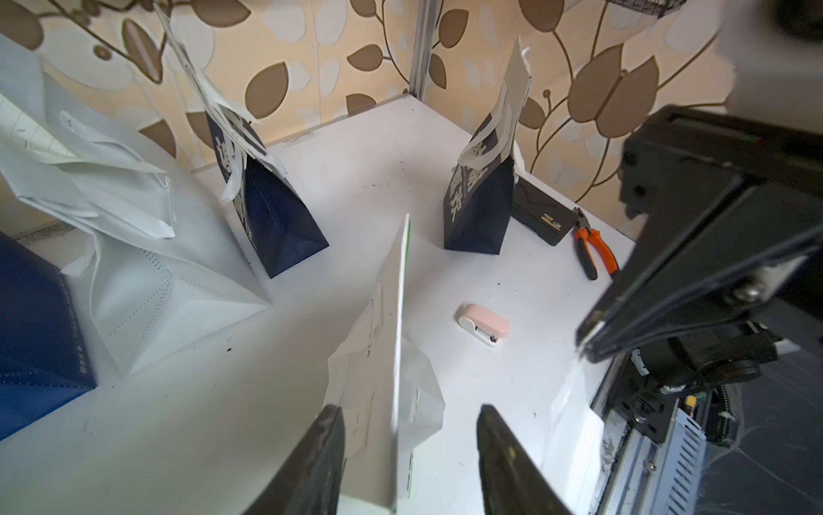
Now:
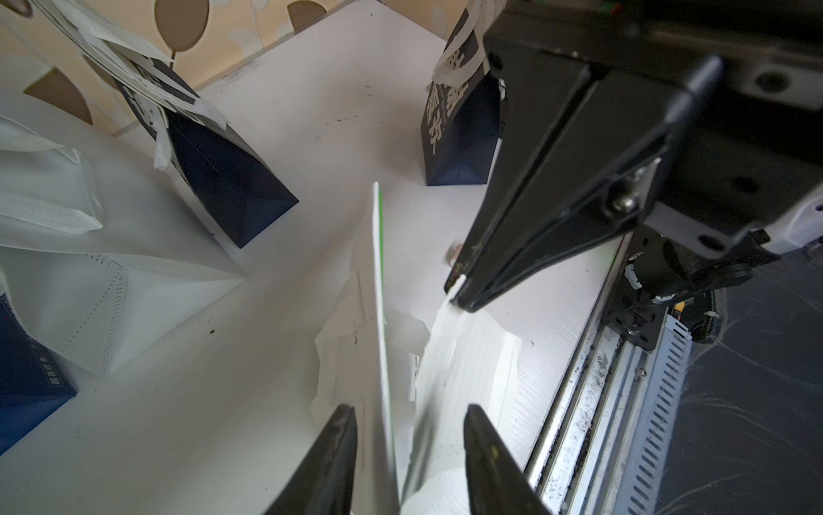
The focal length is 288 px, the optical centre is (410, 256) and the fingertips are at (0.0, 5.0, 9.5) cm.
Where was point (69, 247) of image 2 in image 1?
[149, 246]
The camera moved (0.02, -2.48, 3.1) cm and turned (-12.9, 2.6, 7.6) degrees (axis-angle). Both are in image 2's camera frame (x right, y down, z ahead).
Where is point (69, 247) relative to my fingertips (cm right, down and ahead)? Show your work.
Match in image 1: (149, 246)
Lens distortion: small
With the camera's turn undone = (149, 246) rotated by (12.9, -2.6, -7.6) degrees = (115, 216)
Disparity in x = 115 − 69 = 46 px
Pixels from centre = 115 − 410 = -295 px
Depth = (focal length × move right − pixels from centre × move ahead) ÷ disparity = (288 × 0.02 − (-295) × 3.1) ÷ 46 = (5.76 − (-914.5)) ÷ 46 = 920.26 ÷ 46 = 20.0 cm
Right of the camera = (x − centre x) × depth ÷ focal length = (69 − 410) × 20.0 ÷ 288 = -23.7 cm
Down from the camera = (y − centre y) × depth ÷ focal length = (247 − 256) × 20.0 ÷ 288 = -0.6 cm
Offset = (right, down, depth) − fingertips = (-23.7, -0.6, 20.0) − (0.0, 5.0, 9.5) = (-23.7, -5.6, 10.5) cm
Would closing now pinch that exact spot? no
